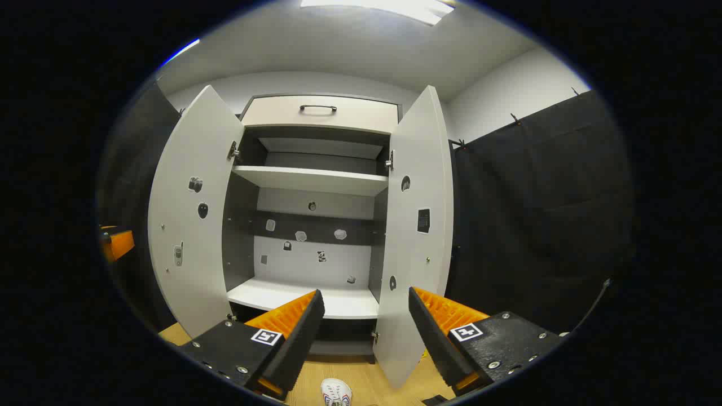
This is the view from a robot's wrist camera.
- So is the dark handle at x=318, y=107 further from the camera than 100cm, would you say?
- No
- Tell me how far into the scene the white shoe cabinet at x=316, y=180 sits, measured from the camera.
- 53.0cm
- Of the spot at x=271, y=199 and the spot at x=333, y=339, which is a longer way from the camera?
- The spot at x=271, y=199
